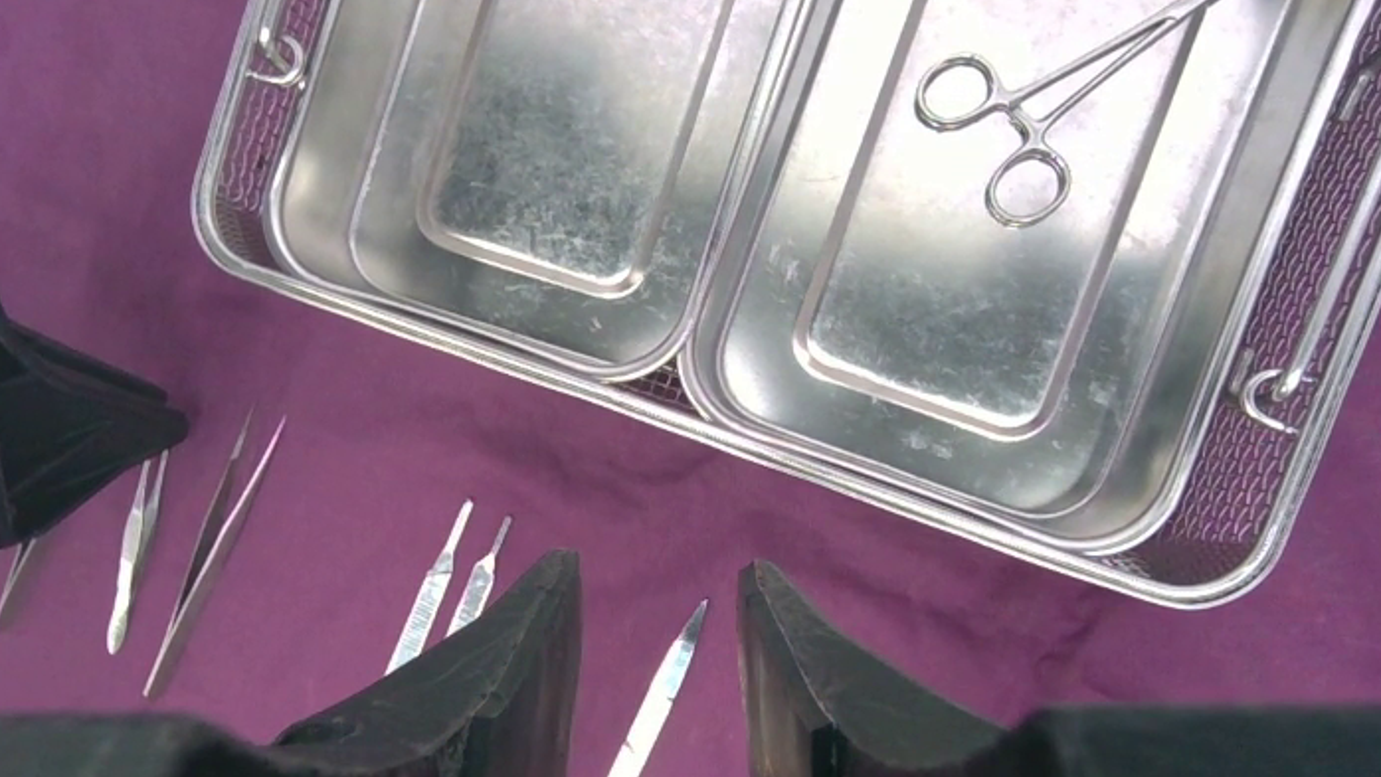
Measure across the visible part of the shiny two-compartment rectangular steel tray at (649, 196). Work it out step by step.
True size ≈ 31.5 cm
Edge pixels: (301, 298), (1380, 298)
Size in pixels = 1380 − 301 = 1079 px
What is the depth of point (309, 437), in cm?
34.6
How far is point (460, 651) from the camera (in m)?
0.099
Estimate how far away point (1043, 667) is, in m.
0.304
